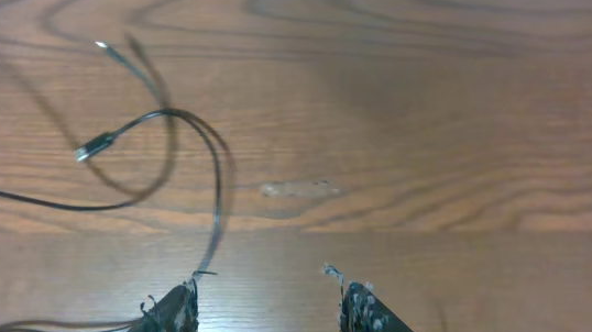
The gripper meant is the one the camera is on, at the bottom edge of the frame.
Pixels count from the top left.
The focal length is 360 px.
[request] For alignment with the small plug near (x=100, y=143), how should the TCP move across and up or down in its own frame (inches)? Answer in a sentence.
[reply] The gripper should go 7.1 inches to the left and 1.7 inches down.
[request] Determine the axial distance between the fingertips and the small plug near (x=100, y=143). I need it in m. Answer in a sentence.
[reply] The gripper's remaining advance to be level with the small plug near (x=100, y=143) is 0.307 metres.
